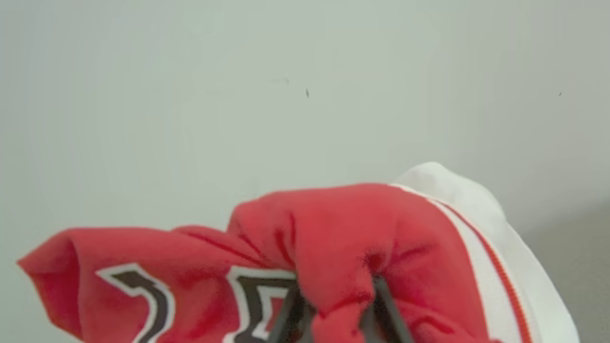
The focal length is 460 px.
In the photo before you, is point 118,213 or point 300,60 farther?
point 300,60

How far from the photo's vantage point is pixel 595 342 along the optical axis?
47.0 cm

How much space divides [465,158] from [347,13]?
334 millimetres

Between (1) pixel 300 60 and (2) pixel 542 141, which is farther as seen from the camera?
(2) pixel 542 141

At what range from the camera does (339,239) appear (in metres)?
0.100

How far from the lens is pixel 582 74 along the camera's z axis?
0.917 m

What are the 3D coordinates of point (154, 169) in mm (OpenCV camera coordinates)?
(-167, -1, 527)

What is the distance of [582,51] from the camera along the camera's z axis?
896mm

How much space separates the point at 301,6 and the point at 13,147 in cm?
34.6

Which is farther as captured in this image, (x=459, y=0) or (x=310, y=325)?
(x=459, y=0)

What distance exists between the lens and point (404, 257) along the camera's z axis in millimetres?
107

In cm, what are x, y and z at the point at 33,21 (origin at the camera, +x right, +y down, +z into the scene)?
(-24.3, -13.3, 44.5)

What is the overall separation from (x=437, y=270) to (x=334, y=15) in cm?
54.5

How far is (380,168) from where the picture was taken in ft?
2.305

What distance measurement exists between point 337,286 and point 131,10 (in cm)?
46.8

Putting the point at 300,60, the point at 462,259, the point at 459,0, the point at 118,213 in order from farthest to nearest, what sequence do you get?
1. the point at 459,0
2. the point at 300,60
3. the point at 118,213
4. the point at 462,259

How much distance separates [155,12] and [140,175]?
167 mm

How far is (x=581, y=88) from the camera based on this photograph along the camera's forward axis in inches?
36.57

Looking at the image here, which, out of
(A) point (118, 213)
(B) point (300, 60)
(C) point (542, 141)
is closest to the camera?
(A) point (118, 213)

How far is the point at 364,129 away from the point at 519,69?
339mm

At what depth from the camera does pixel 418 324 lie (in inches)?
3.83

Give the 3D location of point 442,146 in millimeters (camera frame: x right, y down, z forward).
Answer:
(223, -39, 761)

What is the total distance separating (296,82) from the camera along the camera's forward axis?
23.58 inches
